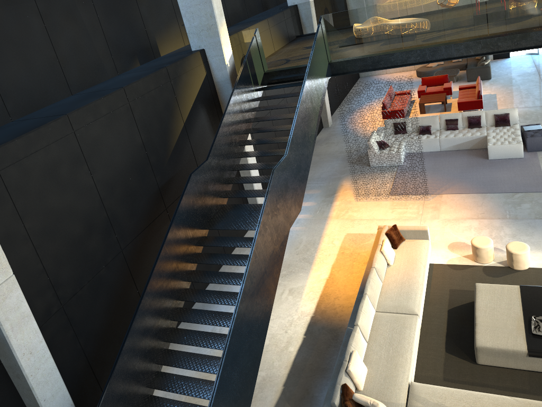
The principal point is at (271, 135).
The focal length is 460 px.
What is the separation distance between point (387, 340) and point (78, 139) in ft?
19.4

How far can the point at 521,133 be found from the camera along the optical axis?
13.3 m

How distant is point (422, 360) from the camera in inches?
288

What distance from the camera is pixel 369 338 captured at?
7.49 metres

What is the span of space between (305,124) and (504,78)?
1301cm

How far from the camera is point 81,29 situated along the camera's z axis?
30.9ft

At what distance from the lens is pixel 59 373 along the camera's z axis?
6.48 m

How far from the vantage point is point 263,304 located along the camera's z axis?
23.9 feet

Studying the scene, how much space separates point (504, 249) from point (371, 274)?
2964 millimetres

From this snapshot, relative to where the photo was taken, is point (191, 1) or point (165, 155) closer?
point (165, 155)

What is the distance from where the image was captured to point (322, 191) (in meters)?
13.4

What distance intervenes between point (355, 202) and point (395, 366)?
5757 mm

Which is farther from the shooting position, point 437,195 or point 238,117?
point 437,195

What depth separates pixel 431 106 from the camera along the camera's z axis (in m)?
17.8

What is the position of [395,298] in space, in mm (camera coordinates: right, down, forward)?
(2188, 2862, 8188)

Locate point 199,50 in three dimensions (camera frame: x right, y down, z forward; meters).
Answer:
(-1.69, -2.03, 11.03)

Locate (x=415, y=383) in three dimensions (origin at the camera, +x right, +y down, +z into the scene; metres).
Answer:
(2.04, 3.50, 6.55)

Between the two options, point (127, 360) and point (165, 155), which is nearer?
point (127, 360)

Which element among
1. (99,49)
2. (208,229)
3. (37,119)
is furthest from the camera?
(99,49)

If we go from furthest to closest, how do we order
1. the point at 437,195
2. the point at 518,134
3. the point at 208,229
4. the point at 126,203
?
the point at 518,134 > the point at 437,195 > the point at 208,229 > the point at 126,203

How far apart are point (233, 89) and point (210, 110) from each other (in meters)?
0.98

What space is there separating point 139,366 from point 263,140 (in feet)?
16.8

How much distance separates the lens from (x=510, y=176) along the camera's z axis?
11.7 meters
